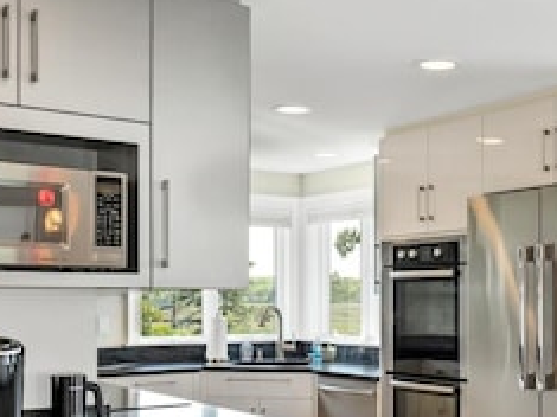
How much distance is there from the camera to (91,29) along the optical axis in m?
2.63

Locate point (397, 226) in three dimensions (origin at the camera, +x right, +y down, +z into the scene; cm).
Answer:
(64, 10, 474)

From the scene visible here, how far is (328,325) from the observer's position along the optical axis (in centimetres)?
631

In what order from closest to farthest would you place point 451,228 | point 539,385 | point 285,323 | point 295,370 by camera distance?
point 539,385 → point 451,228 → point 295,370 → point 285,323

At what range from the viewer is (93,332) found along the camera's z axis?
3.00 metres

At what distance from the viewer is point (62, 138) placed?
2.59m

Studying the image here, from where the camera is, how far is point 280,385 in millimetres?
5311

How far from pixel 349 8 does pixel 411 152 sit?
5.92 feet

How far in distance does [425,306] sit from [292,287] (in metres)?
2.13

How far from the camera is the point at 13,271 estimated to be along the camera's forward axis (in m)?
2.49

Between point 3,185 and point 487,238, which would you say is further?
point 487,238

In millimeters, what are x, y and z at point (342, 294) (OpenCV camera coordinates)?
(453, 606, 6206)

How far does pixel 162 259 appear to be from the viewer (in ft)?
8.83

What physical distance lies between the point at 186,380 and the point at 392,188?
172 centimetres

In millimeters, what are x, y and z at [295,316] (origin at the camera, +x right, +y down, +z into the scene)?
(129, 787, 6486)

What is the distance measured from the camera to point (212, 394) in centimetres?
542

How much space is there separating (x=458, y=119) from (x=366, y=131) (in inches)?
27.2

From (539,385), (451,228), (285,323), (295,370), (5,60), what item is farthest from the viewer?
(285,323)

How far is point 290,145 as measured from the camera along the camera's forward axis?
5.46 metres

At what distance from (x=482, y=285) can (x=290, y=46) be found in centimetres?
142

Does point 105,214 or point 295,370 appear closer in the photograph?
point 105,214

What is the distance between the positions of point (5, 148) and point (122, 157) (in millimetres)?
314
